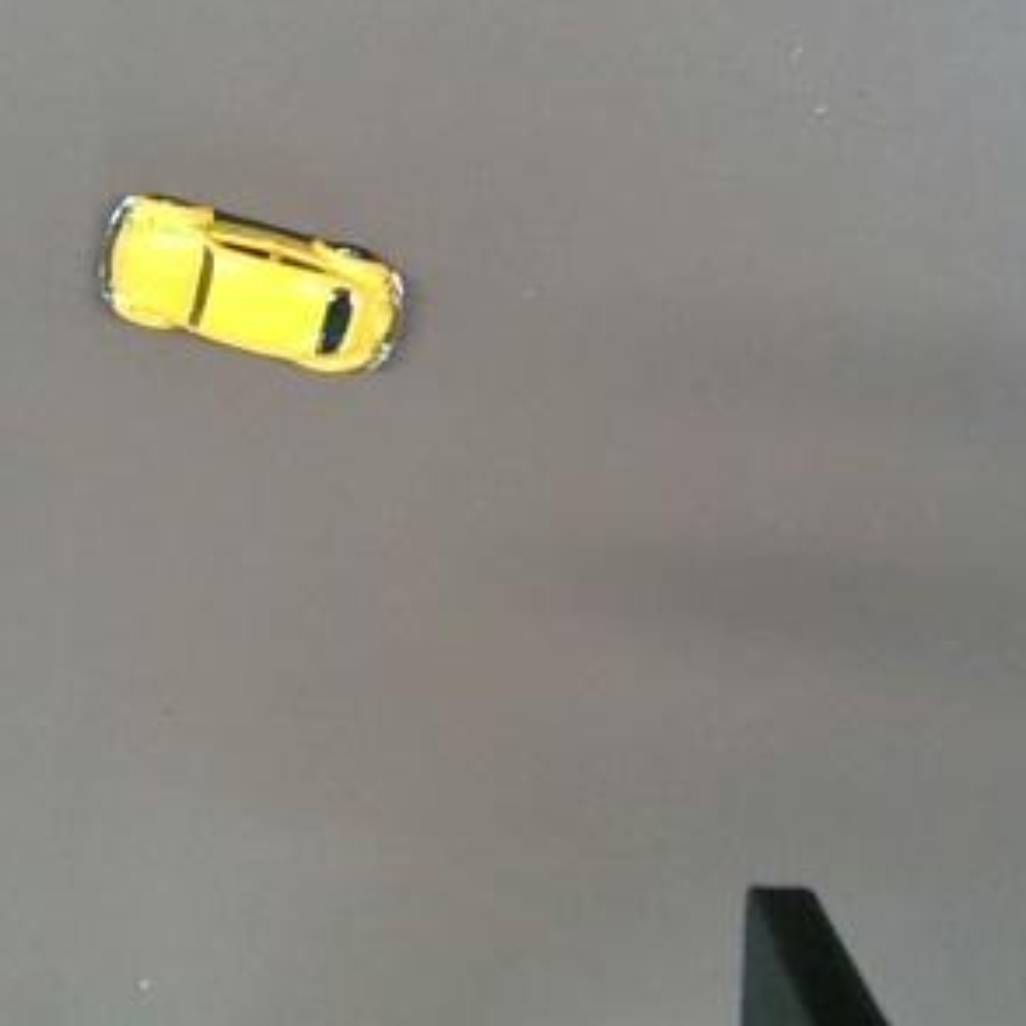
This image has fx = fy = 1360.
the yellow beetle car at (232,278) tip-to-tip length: 4.4 in
